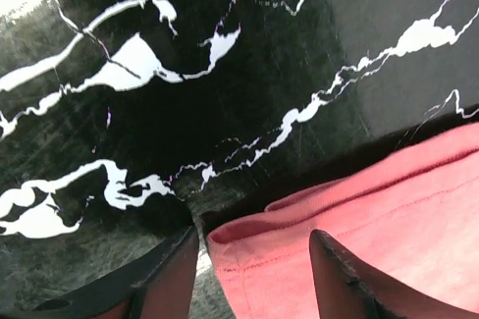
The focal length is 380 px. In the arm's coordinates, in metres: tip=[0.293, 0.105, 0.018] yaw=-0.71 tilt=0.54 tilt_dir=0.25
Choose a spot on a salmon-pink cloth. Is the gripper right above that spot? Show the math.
Salmon-pink cloth: pixel (461, 215)
Where the gripper would land: (251, 241)
Error right in the image ~ 0.110 m
Error up in the image ~ -0.007 m, after correcting for the viewing angle (in raw pixels, the point is above the landing spot)
Image right, in the arm's axes = (cos(yaw), sin(yaw)) = (cos(-0.71), sin(-0.71)) = (0.758, -0.652)
Image up, in the arm's axes = (-sin(yaw), cos(yaw)) = (0.652, 0.758)
Move = error right * image right + error up * image up = 0.110 * (0.758, -0.652) + (-0.007) * (0.652, 0.758) = (0.079, -0.077) m
Goal = tip + move = (0.293, 0.105) + (0.079, -0.077) = (0.372, 0.028) m
Distance to move = sqrt(0.079**2 + (-0.077)**2) = 0.110 m
Lined up (within 0.02 m)? 0.110 >= 0.02, so no
